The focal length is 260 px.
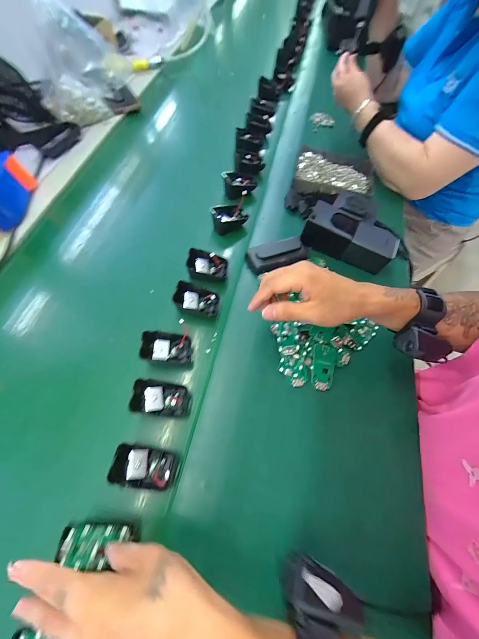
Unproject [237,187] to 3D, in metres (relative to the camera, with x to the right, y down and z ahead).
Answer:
(-0.003, -0.264, 0.520)

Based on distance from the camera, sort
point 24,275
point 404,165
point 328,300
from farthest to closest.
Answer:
point 404,165 → point 24,275 → point 328,300

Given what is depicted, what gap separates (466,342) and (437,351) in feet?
0.189

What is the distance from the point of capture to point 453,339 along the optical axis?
1.115 feet

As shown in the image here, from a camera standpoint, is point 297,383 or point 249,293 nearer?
point 297,383

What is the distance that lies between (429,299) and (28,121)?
921mm

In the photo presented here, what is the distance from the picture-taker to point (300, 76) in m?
0.825

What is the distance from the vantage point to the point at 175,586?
7.53 inches

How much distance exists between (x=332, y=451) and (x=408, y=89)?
2.670 feet

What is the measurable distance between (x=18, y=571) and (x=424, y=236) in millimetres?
919

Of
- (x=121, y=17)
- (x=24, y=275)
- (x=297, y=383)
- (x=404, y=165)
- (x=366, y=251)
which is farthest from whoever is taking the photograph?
(x=121, y=17)

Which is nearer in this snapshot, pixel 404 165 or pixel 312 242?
pixel 312 242

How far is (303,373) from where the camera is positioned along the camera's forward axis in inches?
14.71

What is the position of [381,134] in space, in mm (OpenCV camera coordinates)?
(292, -380, 536)

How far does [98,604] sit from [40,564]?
0.064 m

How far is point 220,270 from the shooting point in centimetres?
44.9

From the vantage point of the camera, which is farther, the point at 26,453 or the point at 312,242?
the point at 26,453

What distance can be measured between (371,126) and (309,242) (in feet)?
1.047

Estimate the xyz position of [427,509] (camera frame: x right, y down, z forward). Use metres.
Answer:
(0.230, 0.233, 0.320)

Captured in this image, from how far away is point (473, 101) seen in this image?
477 mm

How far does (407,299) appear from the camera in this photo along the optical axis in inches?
12.00

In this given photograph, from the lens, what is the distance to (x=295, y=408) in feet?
1.359

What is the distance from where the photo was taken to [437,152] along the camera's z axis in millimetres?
526
